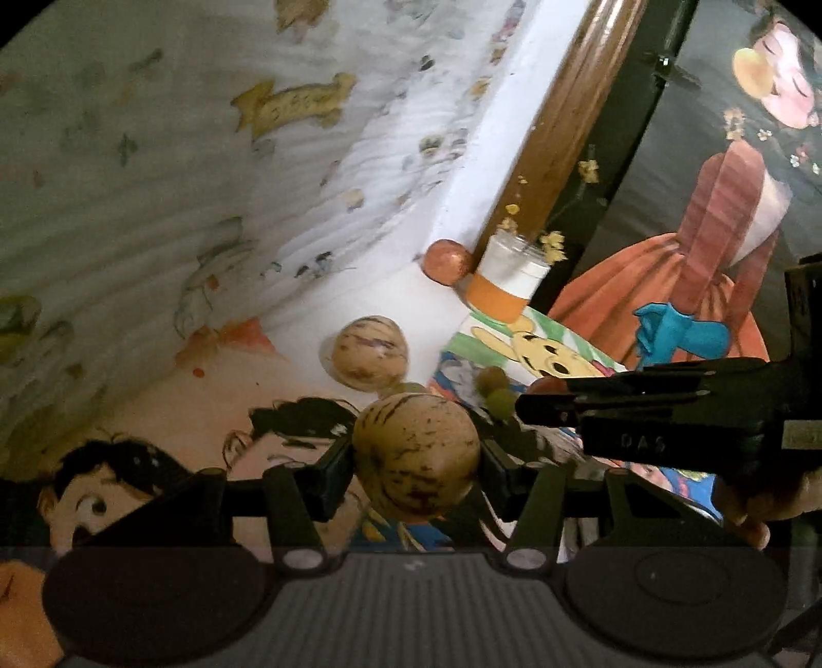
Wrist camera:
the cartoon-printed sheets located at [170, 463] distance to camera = 15 cm.
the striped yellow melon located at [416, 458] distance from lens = 13 cm.
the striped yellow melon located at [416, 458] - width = 5 cm.
